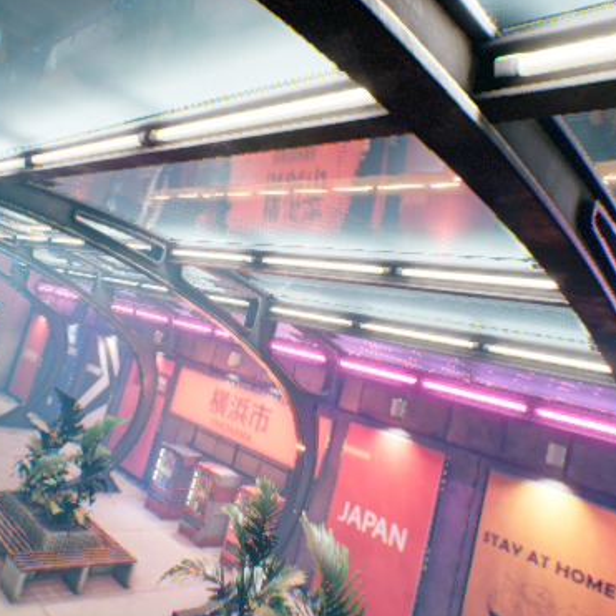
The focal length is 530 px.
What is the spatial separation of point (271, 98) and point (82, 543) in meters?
11.5

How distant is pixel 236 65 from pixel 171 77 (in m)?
3.63

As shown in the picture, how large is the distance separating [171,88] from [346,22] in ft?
72.2

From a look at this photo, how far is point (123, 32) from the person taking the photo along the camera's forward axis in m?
20.0

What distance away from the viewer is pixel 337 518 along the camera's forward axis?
13.8 m

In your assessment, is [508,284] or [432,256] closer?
[508,284]

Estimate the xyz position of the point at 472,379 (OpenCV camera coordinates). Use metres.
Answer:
(3.65, 1.59, 12.86)

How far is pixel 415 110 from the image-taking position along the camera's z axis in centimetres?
215

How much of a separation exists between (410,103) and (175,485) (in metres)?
16.3

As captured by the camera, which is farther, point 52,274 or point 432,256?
point 432,256

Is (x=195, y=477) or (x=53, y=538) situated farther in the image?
(x=195, y=477)

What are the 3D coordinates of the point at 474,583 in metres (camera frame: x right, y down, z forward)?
(3.26, 5.56, 11.70)

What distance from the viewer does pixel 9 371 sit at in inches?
1097

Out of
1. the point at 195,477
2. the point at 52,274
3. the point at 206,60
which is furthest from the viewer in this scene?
the point at 206,60

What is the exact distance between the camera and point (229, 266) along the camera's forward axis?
328 inches

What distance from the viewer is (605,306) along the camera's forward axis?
161 inches

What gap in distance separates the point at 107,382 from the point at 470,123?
71.6 ft

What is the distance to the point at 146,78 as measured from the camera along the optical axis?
69.7 ft

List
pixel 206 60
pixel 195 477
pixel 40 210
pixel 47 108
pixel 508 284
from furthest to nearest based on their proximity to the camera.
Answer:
pixel 47 108, pixel 206 60, pixel 195 477, pixel 40 210, pixel 508 284

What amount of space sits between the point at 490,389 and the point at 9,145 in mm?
26633

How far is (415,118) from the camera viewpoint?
87.2 inches

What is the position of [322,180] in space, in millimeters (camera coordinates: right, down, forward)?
(541, -5777, 23780)

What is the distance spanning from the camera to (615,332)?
179 inches
